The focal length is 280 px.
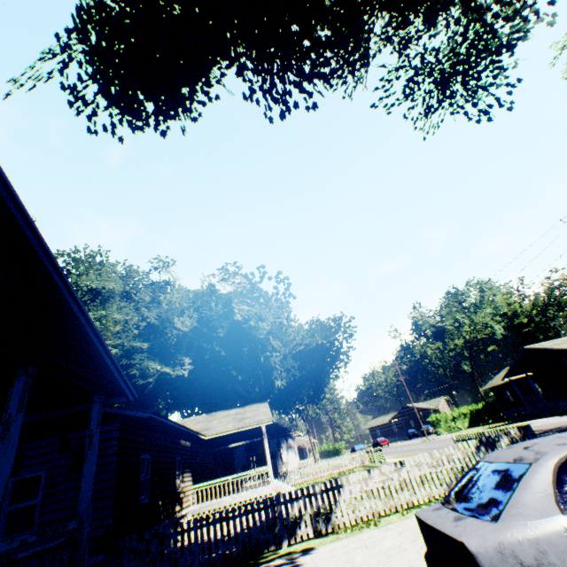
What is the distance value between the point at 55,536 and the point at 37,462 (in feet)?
7.34

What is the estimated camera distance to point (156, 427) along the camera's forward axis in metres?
12.1

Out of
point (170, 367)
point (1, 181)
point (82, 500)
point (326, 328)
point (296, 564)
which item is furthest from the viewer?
point (326, 328)

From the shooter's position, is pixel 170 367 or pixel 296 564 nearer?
pixel 296 564

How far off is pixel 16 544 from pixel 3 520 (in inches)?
263

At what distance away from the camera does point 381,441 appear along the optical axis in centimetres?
5288

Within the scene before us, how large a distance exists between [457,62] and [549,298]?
61.7 m

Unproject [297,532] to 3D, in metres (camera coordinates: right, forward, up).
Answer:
(0.41, 8.54, -7.49)

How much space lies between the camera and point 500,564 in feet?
8.60

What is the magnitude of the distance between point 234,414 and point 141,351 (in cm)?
1103

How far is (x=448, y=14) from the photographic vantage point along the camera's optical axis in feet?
41.4

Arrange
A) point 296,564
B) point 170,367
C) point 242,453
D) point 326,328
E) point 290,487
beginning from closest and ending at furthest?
point 296,564 < point 290,487 < point 170,367 < point 326,328 < point 242,453

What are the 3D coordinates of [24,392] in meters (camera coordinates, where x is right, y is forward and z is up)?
(-4.32, 4.73, -1.81)

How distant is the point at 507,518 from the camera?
9.39 ft

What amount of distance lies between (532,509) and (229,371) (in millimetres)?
24085

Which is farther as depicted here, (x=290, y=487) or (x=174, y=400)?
(x=174, y=400)

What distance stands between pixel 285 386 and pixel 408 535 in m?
23.3

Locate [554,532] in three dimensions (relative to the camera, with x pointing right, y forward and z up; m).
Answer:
(2.56, 2.68, -2.35)

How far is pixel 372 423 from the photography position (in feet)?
255

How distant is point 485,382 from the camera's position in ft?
246

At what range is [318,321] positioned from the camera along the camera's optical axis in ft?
95.6

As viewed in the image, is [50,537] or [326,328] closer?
[50,537]

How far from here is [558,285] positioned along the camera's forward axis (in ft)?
169
